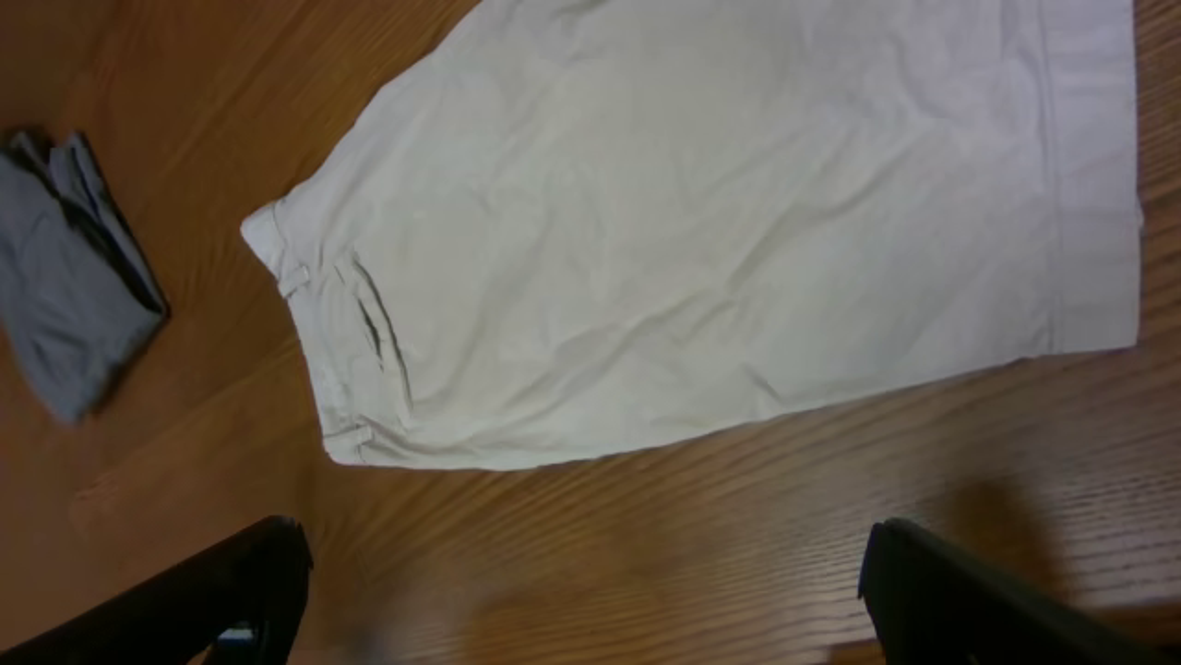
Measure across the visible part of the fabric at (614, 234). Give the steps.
True span: about 55.9 cm
Opposite edges: (244, 234), (1137, 234)
Apparent span = 1137 - 244 = 893 px
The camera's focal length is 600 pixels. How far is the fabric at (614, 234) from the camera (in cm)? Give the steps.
Depth = focal length * true span / apparent span = 600 * 55.9 / 893 = 37.6 cm
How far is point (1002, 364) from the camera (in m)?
0.29
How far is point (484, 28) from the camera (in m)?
0.39
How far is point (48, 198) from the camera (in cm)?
61.7
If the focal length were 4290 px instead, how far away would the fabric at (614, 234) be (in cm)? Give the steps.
Depth = focal length * true span / apparent span = 4290 * 55.9 / 893 = 268.5 cm
